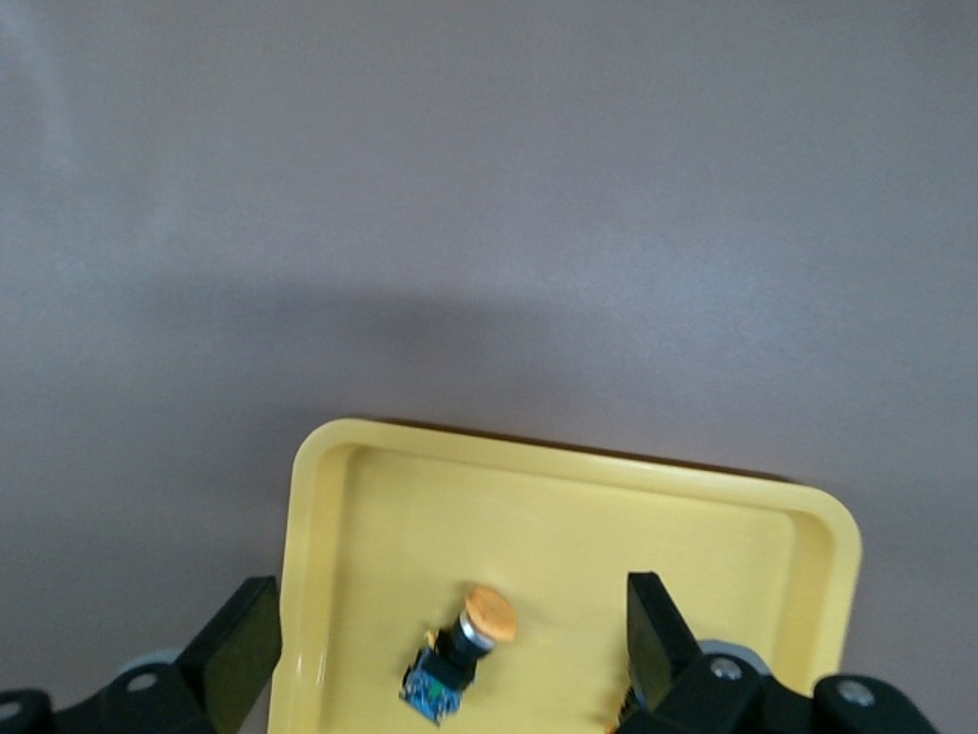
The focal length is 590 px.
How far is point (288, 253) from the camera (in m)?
0.37
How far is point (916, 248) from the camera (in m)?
0.34
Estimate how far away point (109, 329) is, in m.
0.39
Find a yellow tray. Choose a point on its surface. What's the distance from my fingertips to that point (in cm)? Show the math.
Where the fingertips would meet: pixel (453, 584), depth ~ 16.4 cm
Yellow tray: pixel (405, 516), depth ~ 38.0 cm
Forward = object depth - fingertip depth = 38.0 - 16.4 = 21.6 cm
Right of the fingertips ~ -4.5 cm
Down from the fingertips ~ 3.5 cm
Distance = sqrt(forward**2 + right**2 + down**2) = sqrt(21.6**2 + (-4.5)**2 + 3.5**2) = 22.3 cm
